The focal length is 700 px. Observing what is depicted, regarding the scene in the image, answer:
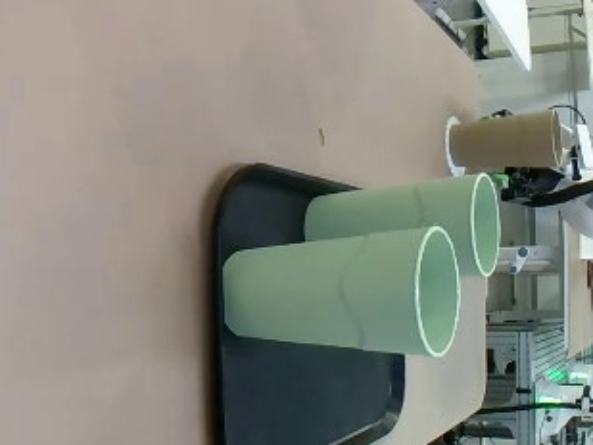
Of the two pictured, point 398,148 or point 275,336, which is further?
point 398,148

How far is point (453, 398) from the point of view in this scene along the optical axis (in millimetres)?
1034

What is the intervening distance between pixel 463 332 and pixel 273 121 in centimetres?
62.1

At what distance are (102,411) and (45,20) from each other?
228mm

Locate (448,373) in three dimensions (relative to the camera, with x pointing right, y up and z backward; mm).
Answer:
(224, -224, -1002)

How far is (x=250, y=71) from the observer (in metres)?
0.552

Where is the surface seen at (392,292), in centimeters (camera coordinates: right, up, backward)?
(5.8, -4.3, -42.2)

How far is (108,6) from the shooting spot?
40.9cm

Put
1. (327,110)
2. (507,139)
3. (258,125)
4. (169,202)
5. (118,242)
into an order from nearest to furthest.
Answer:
(118,242), (169,202), (258,125), (327,110), (507,139)

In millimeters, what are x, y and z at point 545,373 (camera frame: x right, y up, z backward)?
(831, -498, -2184)

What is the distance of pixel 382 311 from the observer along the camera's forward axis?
427mm

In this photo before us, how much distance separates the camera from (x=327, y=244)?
47.2 centimetres

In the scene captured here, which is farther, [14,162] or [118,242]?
[118,242]

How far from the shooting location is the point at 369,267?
0.436 metres

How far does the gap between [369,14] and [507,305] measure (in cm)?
233.1

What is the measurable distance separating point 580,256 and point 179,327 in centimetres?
173.9

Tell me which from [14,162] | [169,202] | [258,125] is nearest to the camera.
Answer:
[14,162]

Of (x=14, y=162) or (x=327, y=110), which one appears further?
(x=327, y=110)

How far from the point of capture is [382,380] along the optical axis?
77.5 centimetres

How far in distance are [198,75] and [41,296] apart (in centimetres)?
20.3

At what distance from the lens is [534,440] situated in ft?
6.400

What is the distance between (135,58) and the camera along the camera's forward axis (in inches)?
17.04

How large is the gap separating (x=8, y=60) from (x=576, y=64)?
3.347m
